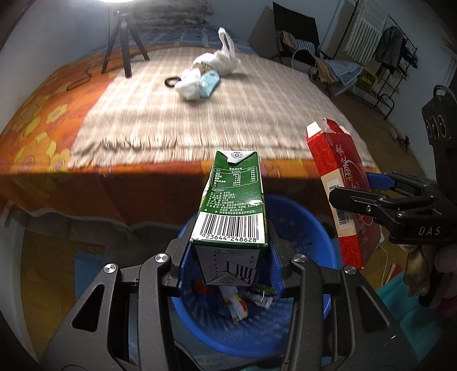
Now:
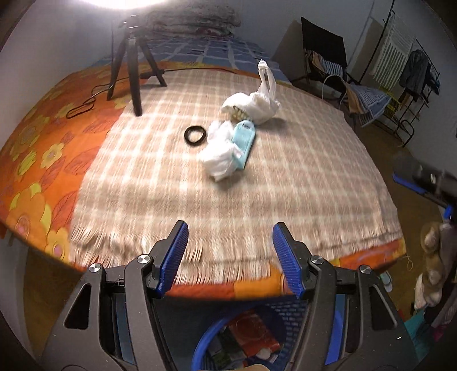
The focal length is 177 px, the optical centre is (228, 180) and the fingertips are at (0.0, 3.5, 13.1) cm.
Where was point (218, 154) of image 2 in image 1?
[188, 83]
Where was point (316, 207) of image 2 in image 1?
[271, 120]
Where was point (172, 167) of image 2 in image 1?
[155, 99]
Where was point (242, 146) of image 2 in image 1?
[208, 84]
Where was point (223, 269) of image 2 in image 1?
[192, 151]
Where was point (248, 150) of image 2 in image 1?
[212, 87]
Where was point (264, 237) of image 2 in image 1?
[226, 133]
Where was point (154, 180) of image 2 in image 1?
[142, 106]
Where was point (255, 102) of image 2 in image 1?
[218, 58]
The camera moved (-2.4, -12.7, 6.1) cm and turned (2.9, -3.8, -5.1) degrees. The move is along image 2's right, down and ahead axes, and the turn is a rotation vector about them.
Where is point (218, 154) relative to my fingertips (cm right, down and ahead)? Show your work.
Match in image 1: (188, 83)
Lens distortion: too large to triangulate
Depth ≈ 21.5 cm
Right of the camera = (x - centre x) × depth / focal length = (218 - 228) × 21.5 / 177 = -1.2 cm
Down from the camera = (y - centre y) × depth / focal length = (154 - 180) × 21.5 / 177 = -3.2 cm
Offset = (right, down, depth) - fingertips = (-1.2, -3.2, 21.5) - (0.0, 3.5, 13.1) = (-1.2, -6.7, 8.4) cm
Between the fingers? no
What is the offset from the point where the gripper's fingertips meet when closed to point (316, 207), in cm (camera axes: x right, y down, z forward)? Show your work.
Match in image 1: (271, 120)
Lens distortion: too large to triangulate
Depth ≈ 24.4 cm
Right of the camera ≈ 13.3 cm
Down from the camera ≈ 4.1 cm
Offset = (right, down, depth) - fingertips = (13.3, 4.1, 24.4) - (0.0, 3.5, 13.1) = (13.3, 0.6, 11.3) cm
Between the fingers? no
